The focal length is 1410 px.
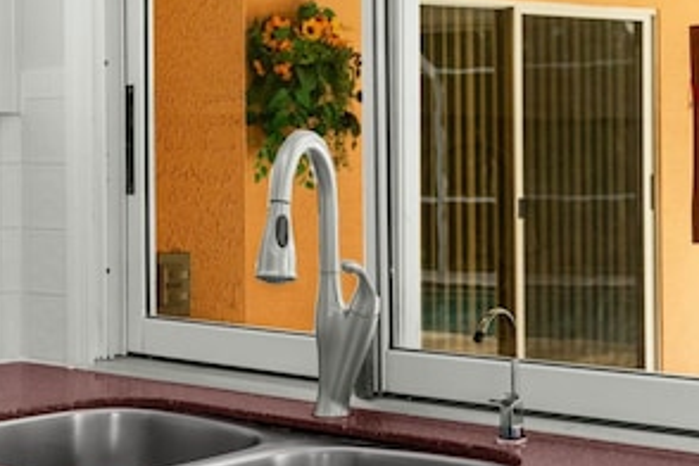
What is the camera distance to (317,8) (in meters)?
2.56

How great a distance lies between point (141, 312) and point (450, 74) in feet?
2.36

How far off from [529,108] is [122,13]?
1387 mm

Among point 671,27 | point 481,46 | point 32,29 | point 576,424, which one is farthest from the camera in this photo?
point 481,46

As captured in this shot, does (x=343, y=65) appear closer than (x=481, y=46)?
Yes

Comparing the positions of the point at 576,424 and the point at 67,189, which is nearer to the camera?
the point at 576,424

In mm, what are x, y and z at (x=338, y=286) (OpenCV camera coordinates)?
(-14, 72, 1915)

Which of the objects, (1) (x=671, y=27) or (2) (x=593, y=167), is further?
(2) (x=593, y=167)

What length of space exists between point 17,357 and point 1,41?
56cm

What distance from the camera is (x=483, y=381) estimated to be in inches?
74.2

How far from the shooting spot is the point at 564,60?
3961 millimetres

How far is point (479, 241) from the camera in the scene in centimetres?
264

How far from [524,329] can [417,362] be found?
302 millimetres

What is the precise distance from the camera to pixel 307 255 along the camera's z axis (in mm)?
2679

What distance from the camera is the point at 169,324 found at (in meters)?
2.39

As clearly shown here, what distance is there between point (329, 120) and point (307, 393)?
0.53 metres

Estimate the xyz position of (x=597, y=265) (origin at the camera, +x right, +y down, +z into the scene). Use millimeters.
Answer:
(645, 84, 3622)

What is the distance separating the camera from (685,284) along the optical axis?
1.86m

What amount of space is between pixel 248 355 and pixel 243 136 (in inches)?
17.4

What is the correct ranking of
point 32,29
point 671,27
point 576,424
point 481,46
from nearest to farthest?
point 576,424 < point 671,27 < point 32,29 < point 481,46

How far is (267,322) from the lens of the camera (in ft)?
7.92

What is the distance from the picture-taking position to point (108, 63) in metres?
2.44

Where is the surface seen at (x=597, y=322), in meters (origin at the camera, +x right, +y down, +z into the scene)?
(0.51, 0.18, 2.85)
